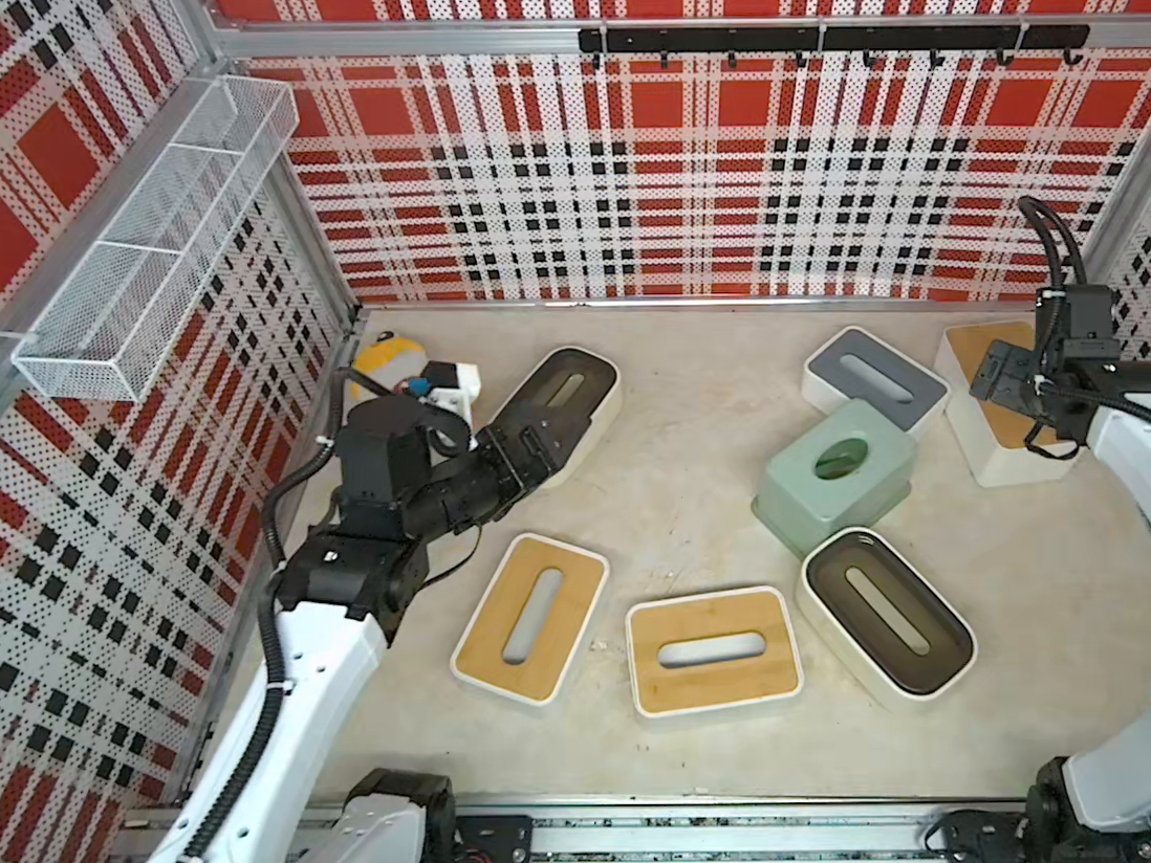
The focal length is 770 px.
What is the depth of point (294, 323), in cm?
113.7
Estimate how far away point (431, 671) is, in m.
0.899
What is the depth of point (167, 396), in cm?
85.2
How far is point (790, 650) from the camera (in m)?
0.823
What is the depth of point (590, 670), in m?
0.870
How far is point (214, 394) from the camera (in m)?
0.940
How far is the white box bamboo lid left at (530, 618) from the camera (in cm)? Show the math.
Endpoints: (502, 695), (557, 541)
Real size ≈ 17.6 cm
Size in pixels = √((557 - 502)² + (695 - 541)²) = 164 px
Distance = focal length × real size / size in pixels = 770 × 17.6 / 164 = 82.6 cm
